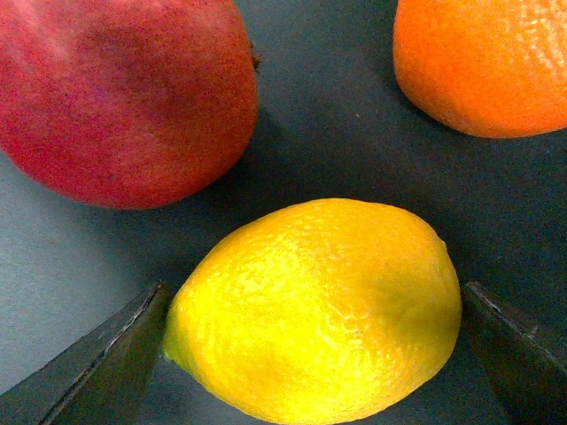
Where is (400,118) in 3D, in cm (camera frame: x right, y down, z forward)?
(5.2, -4.4, 15.6)

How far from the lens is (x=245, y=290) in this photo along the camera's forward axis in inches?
3.25

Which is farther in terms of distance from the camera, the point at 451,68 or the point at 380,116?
the point at 380,116

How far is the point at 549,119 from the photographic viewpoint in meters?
0.102

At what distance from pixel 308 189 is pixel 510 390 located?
9.1 cm

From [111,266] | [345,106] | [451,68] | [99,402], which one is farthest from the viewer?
[345,106]

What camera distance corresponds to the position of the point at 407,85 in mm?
131

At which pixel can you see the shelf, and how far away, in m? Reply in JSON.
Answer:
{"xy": [354, 150], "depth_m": 0.150}

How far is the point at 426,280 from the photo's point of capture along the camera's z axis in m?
0.086

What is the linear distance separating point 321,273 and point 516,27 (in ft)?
0.260

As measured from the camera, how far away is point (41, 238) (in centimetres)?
12.5

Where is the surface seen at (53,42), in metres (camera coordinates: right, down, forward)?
(-0.046, -0.035, 0.070)

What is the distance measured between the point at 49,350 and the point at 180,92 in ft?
0.327

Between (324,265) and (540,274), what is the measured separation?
122 millimetres

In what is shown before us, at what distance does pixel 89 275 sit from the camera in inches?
4.94

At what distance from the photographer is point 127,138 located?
81 millimetres

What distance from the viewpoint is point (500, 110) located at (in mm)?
105

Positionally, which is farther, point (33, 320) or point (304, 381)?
point (33, 320)

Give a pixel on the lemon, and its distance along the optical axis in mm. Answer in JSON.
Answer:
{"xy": [314, 310], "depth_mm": 79}
